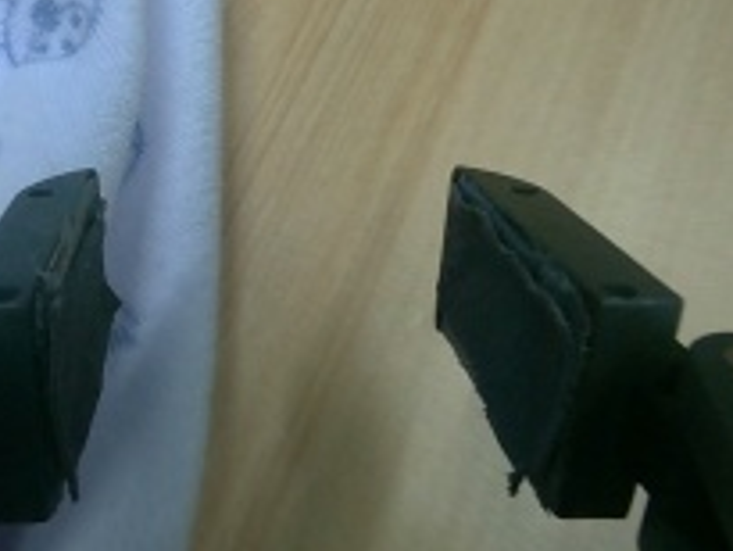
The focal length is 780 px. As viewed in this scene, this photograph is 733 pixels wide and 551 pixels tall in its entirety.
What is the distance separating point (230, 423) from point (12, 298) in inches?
2.37

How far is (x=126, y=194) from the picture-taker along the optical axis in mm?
127

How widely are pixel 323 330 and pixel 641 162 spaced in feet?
0.22

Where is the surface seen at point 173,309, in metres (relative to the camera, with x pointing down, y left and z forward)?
(0.005, 0.030, 0.119)

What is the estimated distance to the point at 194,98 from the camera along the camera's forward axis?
0.14m

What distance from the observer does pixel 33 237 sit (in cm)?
8.1

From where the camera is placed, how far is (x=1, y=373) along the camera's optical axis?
2.75 inches

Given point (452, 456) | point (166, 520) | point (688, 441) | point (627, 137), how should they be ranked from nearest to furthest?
point (688, 441) → point (166, 520) → point (452, 456) → point (627, 137)

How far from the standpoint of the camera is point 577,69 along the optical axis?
159mm

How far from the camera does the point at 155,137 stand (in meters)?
0.13

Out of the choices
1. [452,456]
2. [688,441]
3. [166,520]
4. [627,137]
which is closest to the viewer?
[688,441]

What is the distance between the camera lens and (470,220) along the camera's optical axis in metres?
0.10

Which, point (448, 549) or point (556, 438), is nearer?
point (556, 438)

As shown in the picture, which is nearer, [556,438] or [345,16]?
[556,438]

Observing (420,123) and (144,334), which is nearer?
(144,334)

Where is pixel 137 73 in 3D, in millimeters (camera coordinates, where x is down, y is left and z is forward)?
(-37, 42, 136)

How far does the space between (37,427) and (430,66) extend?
110 millimetres

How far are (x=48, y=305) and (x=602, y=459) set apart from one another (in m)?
0.06

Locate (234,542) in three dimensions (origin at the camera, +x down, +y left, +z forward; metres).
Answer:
(0.041, 0.021, 0.120)

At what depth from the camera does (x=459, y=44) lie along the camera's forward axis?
0.519ft

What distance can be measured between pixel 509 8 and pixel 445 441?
0.290ft

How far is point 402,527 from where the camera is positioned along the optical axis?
12.5cm
